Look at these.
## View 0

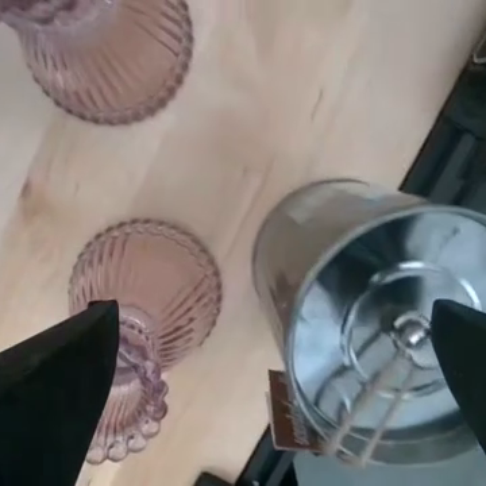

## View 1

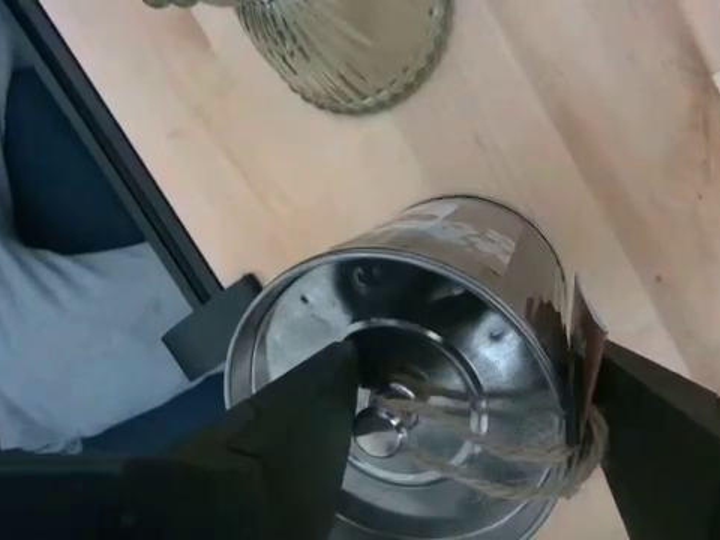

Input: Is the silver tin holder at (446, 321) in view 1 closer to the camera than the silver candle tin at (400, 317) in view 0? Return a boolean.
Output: true
